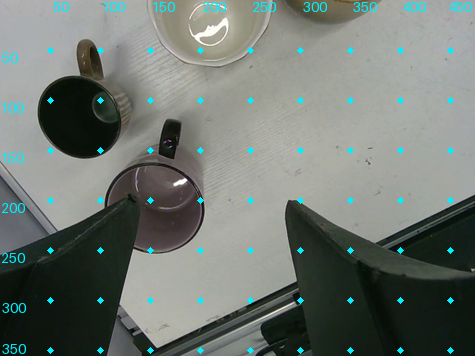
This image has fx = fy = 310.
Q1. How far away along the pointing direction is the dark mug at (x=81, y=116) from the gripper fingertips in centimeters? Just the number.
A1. 15.0

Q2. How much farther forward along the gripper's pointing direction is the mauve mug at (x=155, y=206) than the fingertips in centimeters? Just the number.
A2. 11.2

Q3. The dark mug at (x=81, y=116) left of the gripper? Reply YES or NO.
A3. YES

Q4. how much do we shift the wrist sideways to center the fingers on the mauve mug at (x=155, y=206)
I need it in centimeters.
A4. 7.2 to the left

